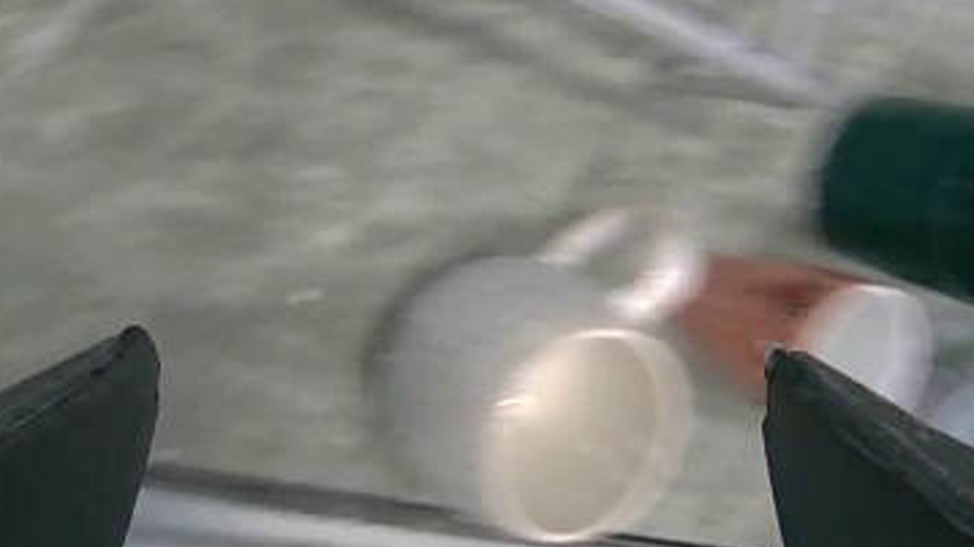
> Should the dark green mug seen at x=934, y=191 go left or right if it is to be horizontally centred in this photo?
left
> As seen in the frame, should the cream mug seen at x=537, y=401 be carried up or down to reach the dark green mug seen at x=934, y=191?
up
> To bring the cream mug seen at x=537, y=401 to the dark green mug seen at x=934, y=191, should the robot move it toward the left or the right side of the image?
right
